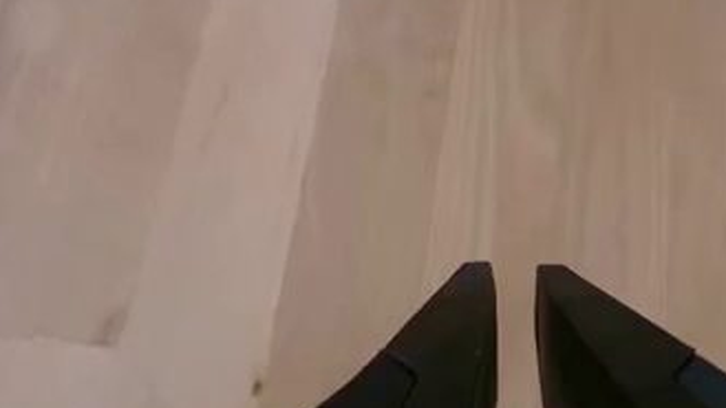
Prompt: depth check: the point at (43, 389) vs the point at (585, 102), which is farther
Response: point at (585, 102)

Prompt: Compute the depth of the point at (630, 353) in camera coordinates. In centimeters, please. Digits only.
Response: 7.2

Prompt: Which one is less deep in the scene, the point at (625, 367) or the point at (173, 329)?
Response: point at (625, 367)

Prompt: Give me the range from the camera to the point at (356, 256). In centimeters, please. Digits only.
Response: 25.4

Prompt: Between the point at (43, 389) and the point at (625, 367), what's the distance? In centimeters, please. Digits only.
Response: 21.2

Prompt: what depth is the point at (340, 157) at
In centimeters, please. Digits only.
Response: 26.2

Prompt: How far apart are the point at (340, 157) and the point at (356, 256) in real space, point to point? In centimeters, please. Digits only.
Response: 3.7

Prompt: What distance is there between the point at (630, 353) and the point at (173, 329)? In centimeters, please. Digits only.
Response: 19.5

